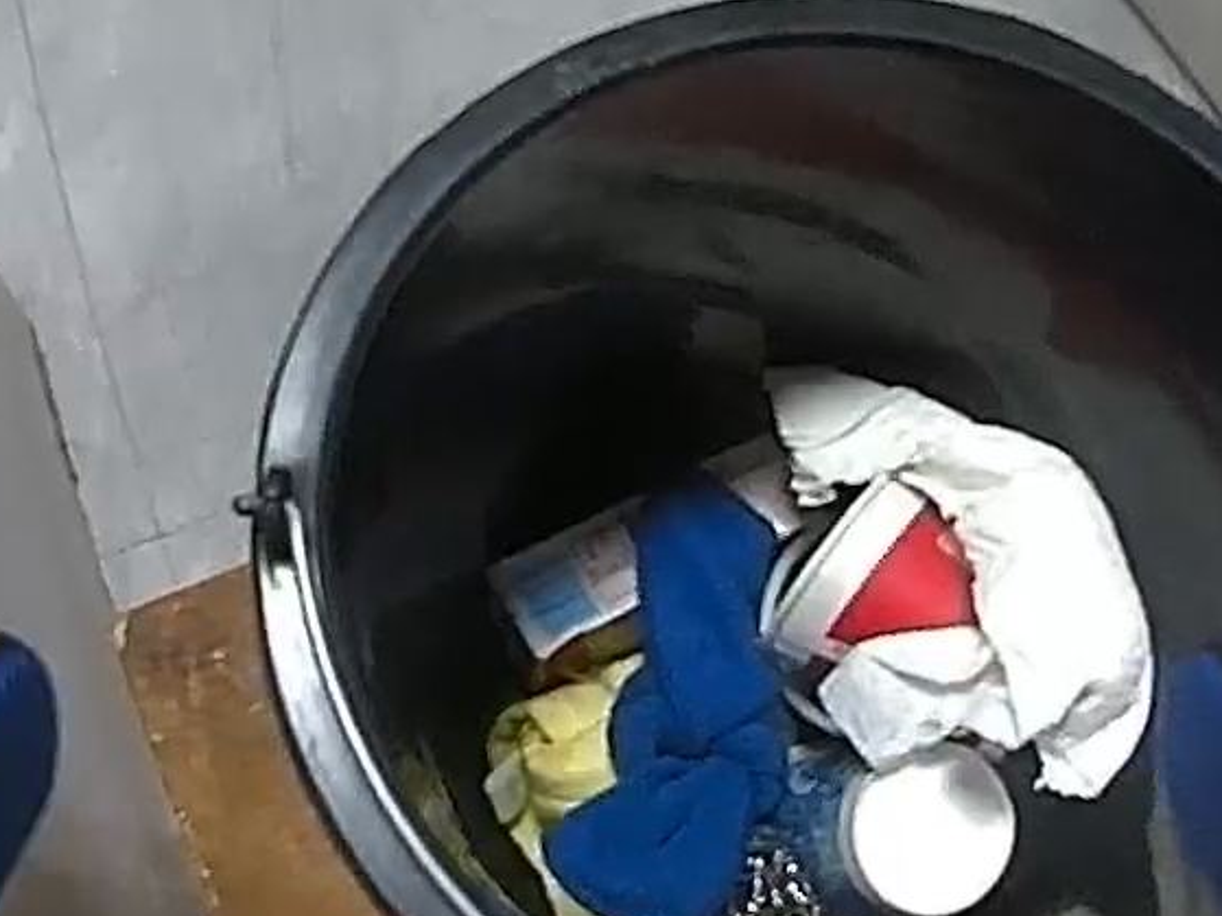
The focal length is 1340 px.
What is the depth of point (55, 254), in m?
1.010
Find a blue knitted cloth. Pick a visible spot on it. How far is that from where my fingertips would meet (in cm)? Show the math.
Where the fingertips would meet: pixel (589, 616), depth: about 13.1 cm
Blue knitted cloth: pixel (700, 735), depth: about 37.6 cm
Forward = object depth - fingertip depth = 37.6 - 13.1 = 24.5 cm
Right of the fingertips: about 3.2 cm
Down from the fingertips: about 10.3 cm
Total distance = sqrt(forward^2 + right^2 + down^2) = sqrt(24.5^2 + 3.2^2 + 10.3^2) = 26.8 cm
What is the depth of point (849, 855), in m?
0.345
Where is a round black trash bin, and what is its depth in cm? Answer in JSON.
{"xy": [567, 300], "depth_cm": 33.6}
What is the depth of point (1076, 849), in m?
0.315
